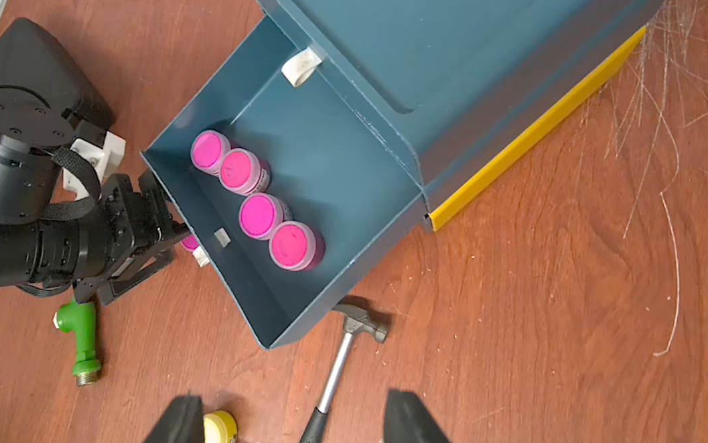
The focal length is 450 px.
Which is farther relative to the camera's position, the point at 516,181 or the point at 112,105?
the point at 112,105

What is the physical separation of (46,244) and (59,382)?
24.1cm

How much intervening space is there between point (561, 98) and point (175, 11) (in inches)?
17.48

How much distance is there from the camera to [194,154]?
37.2 centimetres

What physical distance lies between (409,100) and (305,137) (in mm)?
191

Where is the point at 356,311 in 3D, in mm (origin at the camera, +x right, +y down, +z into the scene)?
(-1, 70, 403)

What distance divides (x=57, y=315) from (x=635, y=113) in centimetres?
57.6

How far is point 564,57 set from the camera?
9.67 inches

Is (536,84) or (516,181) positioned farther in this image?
(516,181)

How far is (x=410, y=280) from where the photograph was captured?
1.348 feet

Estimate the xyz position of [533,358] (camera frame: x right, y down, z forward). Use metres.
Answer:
(0.134, 0.095, 0.383)

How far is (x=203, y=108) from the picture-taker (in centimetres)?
36.8

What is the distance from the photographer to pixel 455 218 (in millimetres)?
410

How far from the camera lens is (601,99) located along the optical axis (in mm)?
400

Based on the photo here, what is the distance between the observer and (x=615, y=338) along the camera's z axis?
0.374 meters

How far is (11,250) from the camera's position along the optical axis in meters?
0.282

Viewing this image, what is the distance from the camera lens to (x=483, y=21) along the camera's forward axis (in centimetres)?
20.5

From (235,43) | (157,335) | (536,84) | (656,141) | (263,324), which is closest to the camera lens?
(536,84)

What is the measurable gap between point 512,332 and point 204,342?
277 millimetres

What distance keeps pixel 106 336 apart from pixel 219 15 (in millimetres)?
360

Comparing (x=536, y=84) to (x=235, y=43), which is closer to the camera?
(x=536, y=84)

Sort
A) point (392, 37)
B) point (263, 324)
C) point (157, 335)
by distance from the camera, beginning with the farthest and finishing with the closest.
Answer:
1. point (157, 335)
2. point (263, 324)
3. point (392, 37)

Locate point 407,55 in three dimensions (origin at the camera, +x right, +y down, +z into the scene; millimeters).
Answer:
(24, -73, 209)
